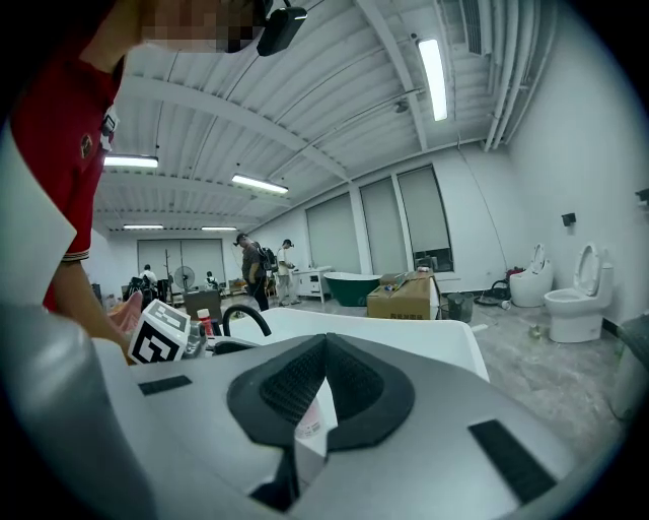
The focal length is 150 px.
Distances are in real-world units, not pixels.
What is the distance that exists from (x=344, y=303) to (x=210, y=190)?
12.258ft

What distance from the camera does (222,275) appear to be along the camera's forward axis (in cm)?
529.3

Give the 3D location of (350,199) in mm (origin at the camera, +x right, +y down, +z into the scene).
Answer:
(597, -1460, 3631)

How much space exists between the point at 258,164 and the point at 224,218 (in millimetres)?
2974

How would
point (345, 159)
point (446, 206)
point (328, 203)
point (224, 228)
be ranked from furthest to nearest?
point (224, 228) → point (328, 203) → point (345, 159) → point (446, 206)

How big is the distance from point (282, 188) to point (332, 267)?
225.2 centimetres

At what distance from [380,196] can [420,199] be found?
0.867 metres

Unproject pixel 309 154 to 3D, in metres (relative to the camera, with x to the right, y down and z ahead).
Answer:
(-0.277, -1.739, 2.280)

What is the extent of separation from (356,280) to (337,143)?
8.167ft

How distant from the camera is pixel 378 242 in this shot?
3335 millimetres

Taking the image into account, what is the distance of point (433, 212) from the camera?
2.593m

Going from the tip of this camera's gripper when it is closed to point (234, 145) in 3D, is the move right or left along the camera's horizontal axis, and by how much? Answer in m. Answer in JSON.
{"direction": "left", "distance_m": 1.458}

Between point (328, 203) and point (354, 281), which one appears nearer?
point (354, 281)

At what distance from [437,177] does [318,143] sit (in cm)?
231.9

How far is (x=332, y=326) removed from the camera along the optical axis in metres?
1.008

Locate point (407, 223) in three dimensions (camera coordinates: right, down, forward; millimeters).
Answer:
(1638, -700, 2856)

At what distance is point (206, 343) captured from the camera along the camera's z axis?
0.181 metres

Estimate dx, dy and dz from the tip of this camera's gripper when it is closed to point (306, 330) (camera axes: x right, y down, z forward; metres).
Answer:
(-0.145, 0.508, 1.015)

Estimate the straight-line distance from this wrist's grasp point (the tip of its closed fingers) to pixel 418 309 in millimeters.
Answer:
1739

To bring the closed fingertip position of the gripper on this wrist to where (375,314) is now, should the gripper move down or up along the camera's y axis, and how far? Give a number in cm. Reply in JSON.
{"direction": "down", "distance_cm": 63.6}

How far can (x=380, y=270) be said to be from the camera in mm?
3347

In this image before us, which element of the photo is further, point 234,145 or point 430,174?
point 430,174

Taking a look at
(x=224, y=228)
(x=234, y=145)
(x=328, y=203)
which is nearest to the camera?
(x=234, y=145)

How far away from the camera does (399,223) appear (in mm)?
3022

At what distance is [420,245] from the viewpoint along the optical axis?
2.802 m

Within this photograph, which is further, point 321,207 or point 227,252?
point 227,252

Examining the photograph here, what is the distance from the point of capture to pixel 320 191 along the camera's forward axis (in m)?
3.750
